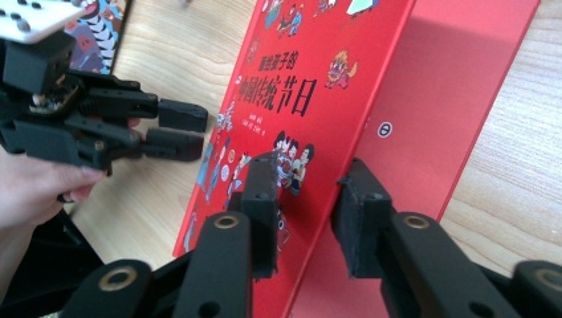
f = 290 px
**Who is nearer to the camera, the point at column 281, row 272 or the point at column 396, row 78?**
The point at column 281, row 272 is closer.

**Who is nearer to the camera, the point at column 546, row 86 or the point at column 341, row 94?**
The point at column 341, row 94 is closer.

**Who is nearer to the camera, the point at column 389, row 252 or the point at column 538, row 19?**
The point at column 389, row 252 is closer.

**Tell me how far into the scene the point at column 350, row 233 sits, measured from the camera.**
Estimated at 77 mm.

**Based on this photo, what's the distance between the point at column 281, row 272 and the point at column 396, row 78?**
I'd say 140 mm.

**What is the true 3D distance from the point at column 546, row 86 to the point at column 538, row 19?**
It comes to 36 mm.

**What distance is there between the point at column 389, row 252 and the point at column 350, row 233?**
Straight line: 11 mm.

